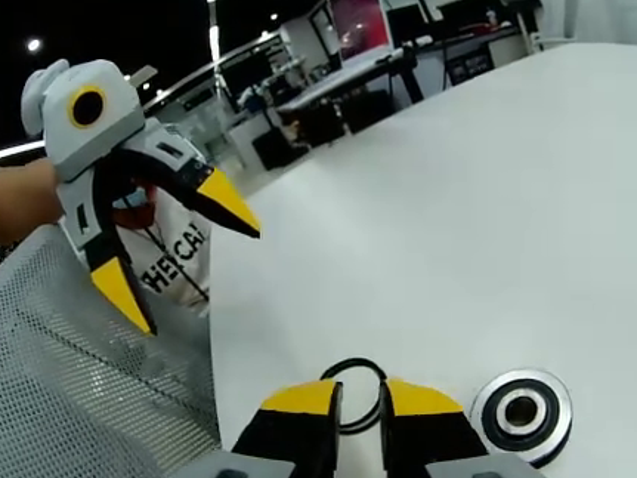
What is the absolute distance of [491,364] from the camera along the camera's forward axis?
0.12 meters

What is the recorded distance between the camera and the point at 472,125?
352 millimetres

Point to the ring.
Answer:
(353, 376)

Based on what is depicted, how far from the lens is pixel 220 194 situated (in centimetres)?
17.9

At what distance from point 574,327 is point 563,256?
52 millimetres

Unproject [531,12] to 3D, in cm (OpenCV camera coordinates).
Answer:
(133.6, -148.8, 128.5)

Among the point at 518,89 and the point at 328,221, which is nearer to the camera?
the point at 328,221

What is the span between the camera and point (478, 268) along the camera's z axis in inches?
6.98

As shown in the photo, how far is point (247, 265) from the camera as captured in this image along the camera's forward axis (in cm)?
33.1

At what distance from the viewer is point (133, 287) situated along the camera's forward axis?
0.495 feet

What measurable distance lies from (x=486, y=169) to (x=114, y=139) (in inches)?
12.34

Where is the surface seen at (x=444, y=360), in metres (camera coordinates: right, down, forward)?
(0.062, 0.063, 0.142)

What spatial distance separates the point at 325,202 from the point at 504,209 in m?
0.21

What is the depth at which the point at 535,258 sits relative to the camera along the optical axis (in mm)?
157

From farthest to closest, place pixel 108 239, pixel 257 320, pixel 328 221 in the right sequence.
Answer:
pixel 328 221 → pixel 257 320 → pixel 108 239

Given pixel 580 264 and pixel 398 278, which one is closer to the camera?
pixel 580 264

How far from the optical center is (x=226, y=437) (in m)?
0.17

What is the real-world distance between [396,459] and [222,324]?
0.23m

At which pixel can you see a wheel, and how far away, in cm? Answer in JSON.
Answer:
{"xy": [522, 413], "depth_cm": 8.6}
